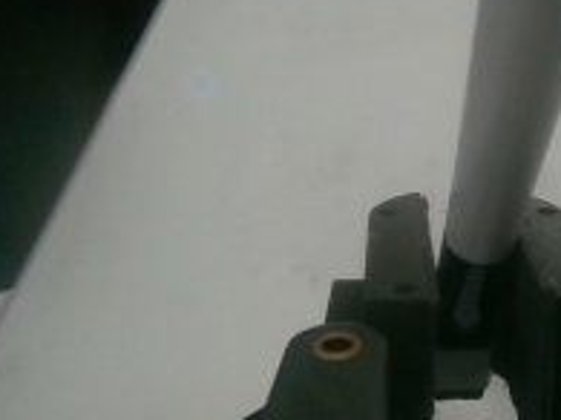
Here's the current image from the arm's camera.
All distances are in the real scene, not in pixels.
1. For the log: distance between pixel (504,237) and pixel (268,306)?
Between pixel (504,237) and pixel (268,306), the distance is 11.3 centimetres.
2. Pixel (10,363) vs pixel (338,79): is the first one nearer the camera? Return a boolean.
False
3. I'm trying to figure out how much farther back pixel (93,139) is than pixel (268,306). Any idea?
With pixel (268,306) set to zero depth, pixel (93,139) sits at 14.6 centimetres.
4. Is the distance from the camera to pixel (504,237) greater than the distance to pixel (99,404)? Return a boolean.
False
5. What's the distance from my viewpoint to pixel (107,338)?
The estimated depth of pixel (107,338) from the camera is 25.0 centimetres.
